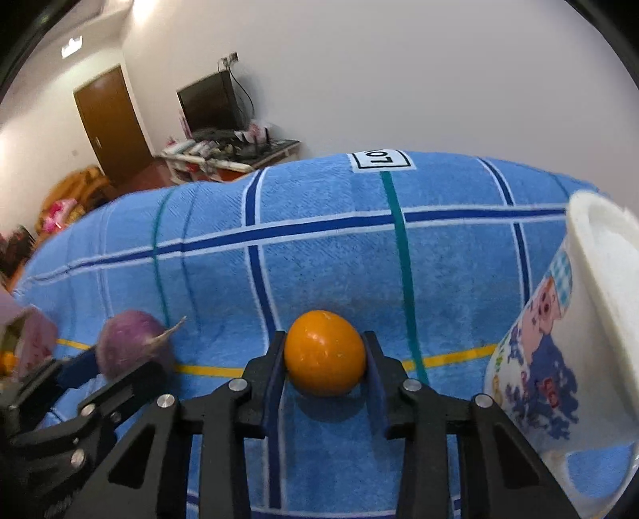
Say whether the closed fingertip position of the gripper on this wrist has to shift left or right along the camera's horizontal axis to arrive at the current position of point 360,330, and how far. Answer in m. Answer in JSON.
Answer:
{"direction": "right", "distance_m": 0.020}

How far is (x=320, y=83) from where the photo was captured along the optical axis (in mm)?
910

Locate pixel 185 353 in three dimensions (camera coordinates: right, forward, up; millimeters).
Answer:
(-90, 138, -52)

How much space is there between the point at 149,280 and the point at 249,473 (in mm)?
139

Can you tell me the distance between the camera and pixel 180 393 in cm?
12.0

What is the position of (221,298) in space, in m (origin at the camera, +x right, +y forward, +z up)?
(-0.060, 0.136, -0.014)

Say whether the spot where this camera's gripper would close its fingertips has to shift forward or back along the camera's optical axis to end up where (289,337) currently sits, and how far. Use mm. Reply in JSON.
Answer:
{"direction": "back", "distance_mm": 22}

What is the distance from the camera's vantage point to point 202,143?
1527mm

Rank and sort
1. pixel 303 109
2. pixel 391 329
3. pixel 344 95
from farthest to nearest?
pixel 303 109 > pixel 344 95 > pixel 391 329

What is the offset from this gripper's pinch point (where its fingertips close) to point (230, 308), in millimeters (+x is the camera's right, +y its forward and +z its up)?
(-56, 8, 17)

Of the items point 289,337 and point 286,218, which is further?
point 286,218

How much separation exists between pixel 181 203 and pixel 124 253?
0.063m

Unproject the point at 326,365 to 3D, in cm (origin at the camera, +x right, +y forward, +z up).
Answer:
(0.2, 9.2, -3.5)

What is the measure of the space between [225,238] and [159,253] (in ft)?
0.182

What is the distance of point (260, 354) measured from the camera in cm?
13.5

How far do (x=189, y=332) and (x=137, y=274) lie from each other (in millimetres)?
62

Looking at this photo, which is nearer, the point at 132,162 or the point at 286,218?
the point at 286,218

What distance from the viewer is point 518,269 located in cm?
11.6

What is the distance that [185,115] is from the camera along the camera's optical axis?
1.600 m

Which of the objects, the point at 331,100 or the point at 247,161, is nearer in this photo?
the point at 331,100

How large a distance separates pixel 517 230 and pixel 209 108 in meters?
1.874

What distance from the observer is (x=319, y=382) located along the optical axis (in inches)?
3.59

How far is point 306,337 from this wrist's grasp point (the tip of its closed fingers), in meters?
0.032

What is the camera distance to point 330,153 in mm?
1203

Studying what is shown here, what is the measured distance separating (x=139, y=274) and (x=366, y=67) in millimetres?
1089

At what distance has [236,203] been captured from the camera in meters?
0.139

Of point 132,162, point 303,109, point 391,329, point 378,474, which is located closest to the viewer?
point 378,474
